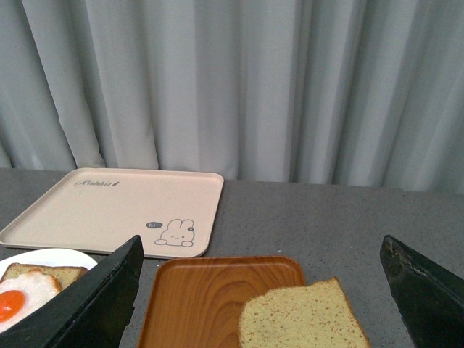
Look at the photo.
Required end-effector translation to the egg in centimeters?

26.5 left; 23.4 down; 16.0 forward

Give me the fingertip distance to the orange tray at (199, 297). I need it in centimeters.

35.2

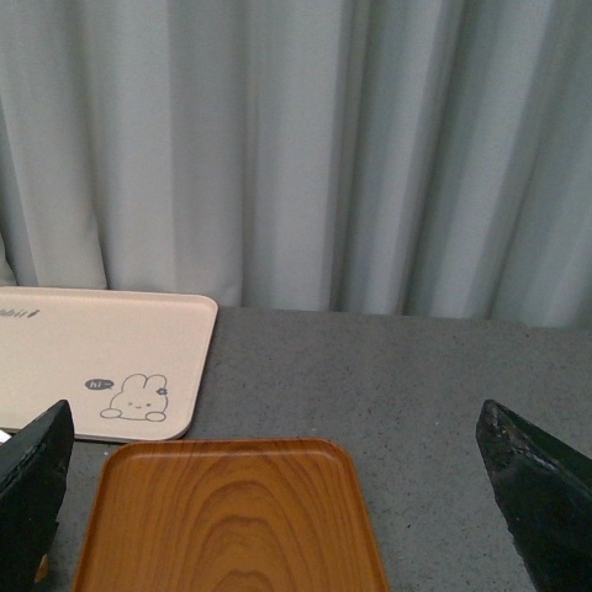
Required end-effector translation to the orange tray at (193, 514) in centimeters?

3.5 left; 28.6 down; 18.7 forward

